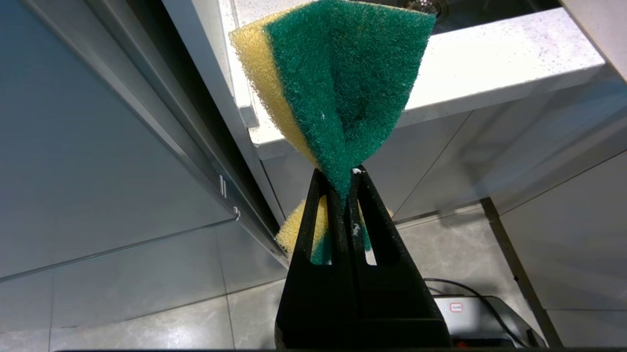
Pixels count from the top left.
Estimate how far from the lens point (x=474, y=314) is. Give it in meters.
0.816m, roughly.

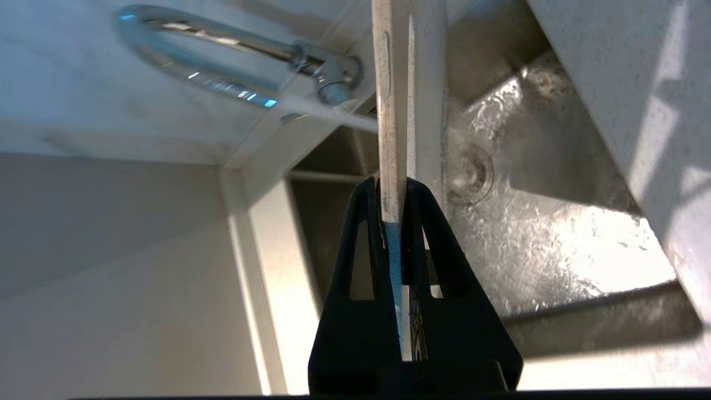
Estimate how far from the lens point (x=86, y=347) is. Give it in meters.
0.572m, roughly.

